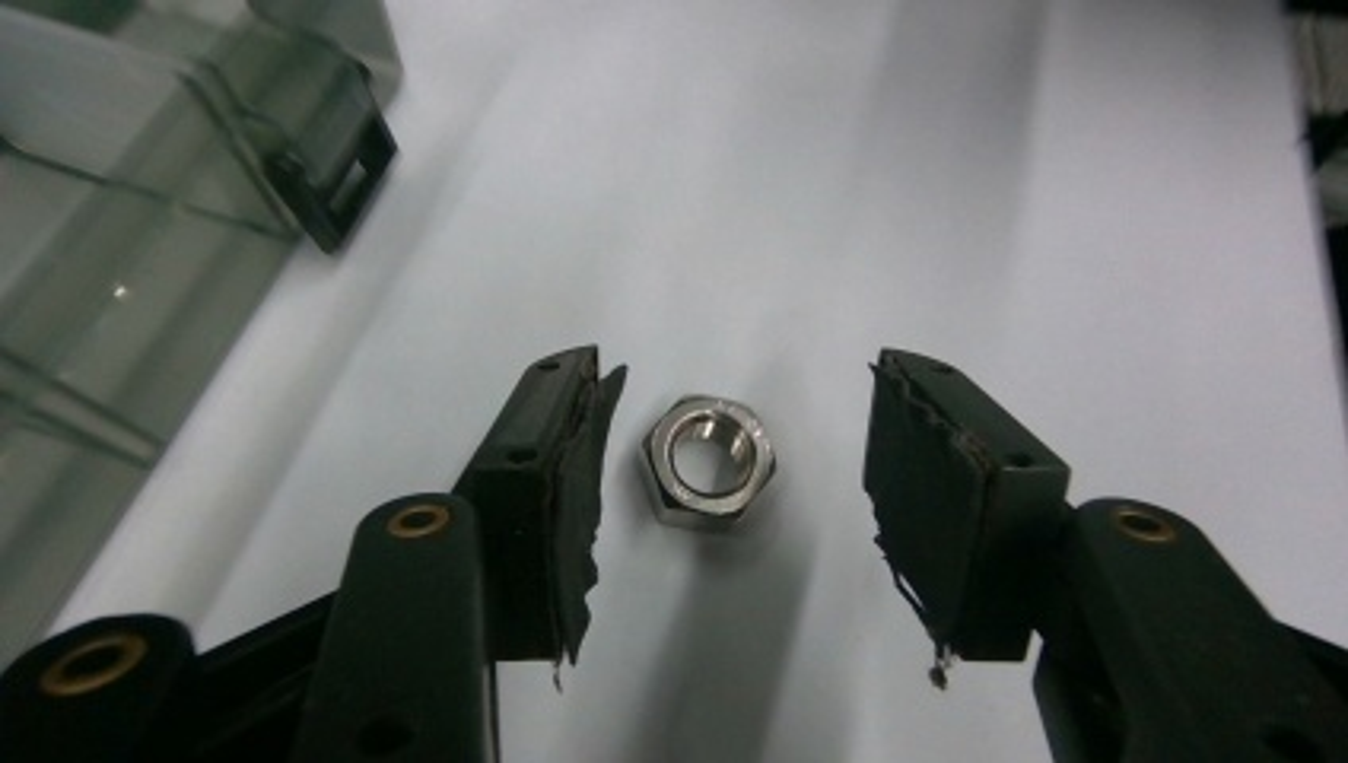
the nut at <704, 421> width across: 2.2 cm
